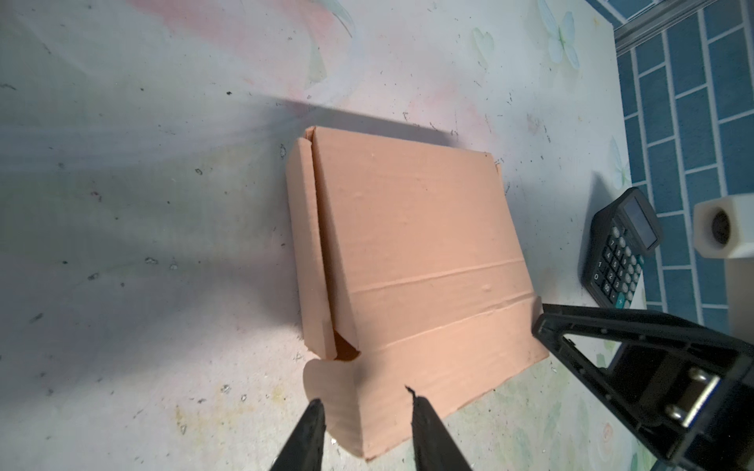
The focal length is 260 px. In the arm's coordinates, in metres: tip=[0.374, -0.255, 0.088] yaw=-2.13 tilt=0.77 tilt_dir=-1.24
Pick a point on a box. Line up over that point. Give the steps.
Box: pixel (420, 303)
Spot straight below the gripper: (338, 391)
Offset right in the picture ≈ 0.042 m
Offset up in the picture ≈ 0.032 m
Picture right, in the arm's axes = (cos(yaw), sin(yaw)) = (cos(-2.13), sin(-2.13)) = (-0.531, -0.848)
Picture up, in the arm's axes = (-sin(yaw), cos(yaw)) = (0.848, -0.531)
Move = offset right × picture right + offset up × picture up = 0.042 × (-0.531, -0.848) + 0.032 × (0.848, -0.531) = (0.005, -0.053) m
Goal = tip + move = (0.374, -0.255) + (0.005, -0.053) = (0.379, -0.308) m
Distance to move = √(0.005² + (-0.053)²) = 0.053 m
Lined up before the move (within 0.02 m)? 0.053 ≥ 0.02, so no
